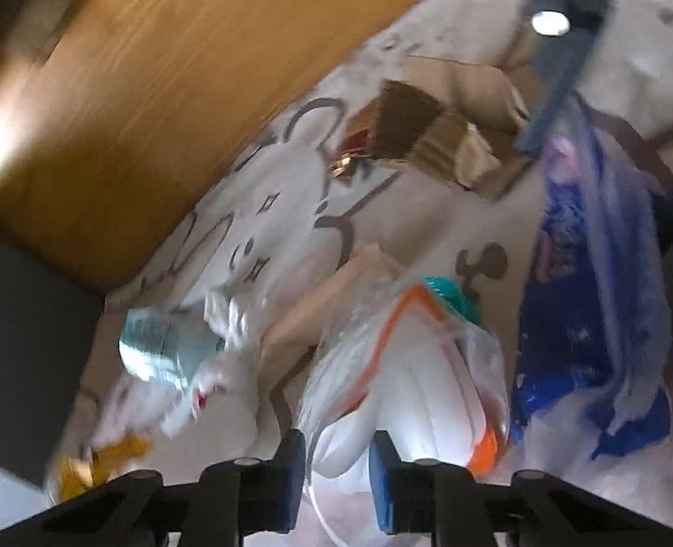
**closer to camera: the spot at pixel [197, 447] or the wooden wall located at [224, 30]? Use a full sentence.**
Of the spot at pixel [197, 447] and the wooden wall located at [224, 30], the lower depth value goes to the spot at pixel [197, 447].

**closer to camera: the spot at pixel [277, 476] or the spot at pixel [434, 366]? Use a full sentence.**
Of the spot at pixel [277, 476] and the spot at pixel [434, 366], the lower depth value goes to the spot at pixel [277, 476].

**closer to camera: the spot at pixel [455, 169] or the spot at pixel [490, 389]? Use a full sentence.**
Of the spot at pixel [455, 169] and the spot at pixel [490, 389], the lower depth value goes to the spot at pixel [490, 389].

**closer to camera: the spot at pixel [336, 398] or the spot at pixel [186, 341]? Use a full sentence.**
Of the spot at pixel [336, 398] and the spot at pixel [186, 341], the lower depth value goes to the spot at pixel [336, 398].

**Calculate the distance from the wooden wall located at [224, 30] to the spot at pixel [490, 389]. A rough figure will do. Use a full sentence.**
distance from the wooden wall located at [224, 30] to the spot at pixel [490, 389] is roughly 51cm

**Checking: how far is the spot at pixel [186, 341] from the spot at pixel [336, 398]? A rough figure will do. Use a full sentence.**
A straight line from the spot at pixel [186, 341] to the spot at pixel [336, 398] would be 25cm long.

